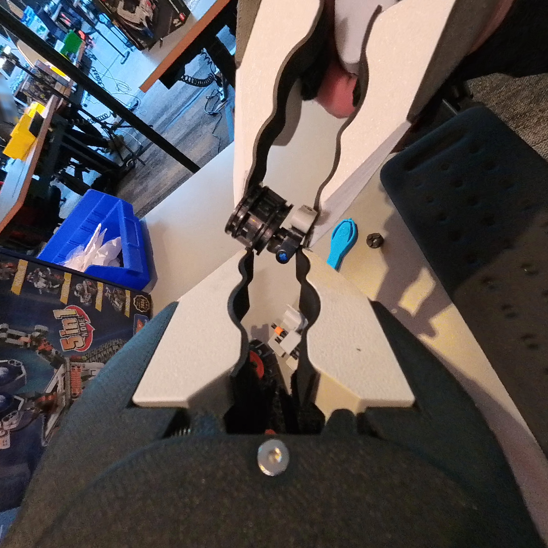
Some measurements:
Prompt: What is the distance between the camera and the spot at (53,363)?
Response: 300 mm.

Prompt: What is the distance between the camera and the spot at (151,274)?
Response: 485 mm.

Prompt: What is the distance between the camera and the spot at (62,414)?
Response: 287 mm.

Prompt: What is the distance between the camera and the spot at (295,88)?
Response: 134 mm.

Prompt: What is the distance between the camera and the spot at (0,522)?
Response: 222 mm.

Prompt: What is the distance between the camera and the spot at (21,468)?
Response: 245 mm.

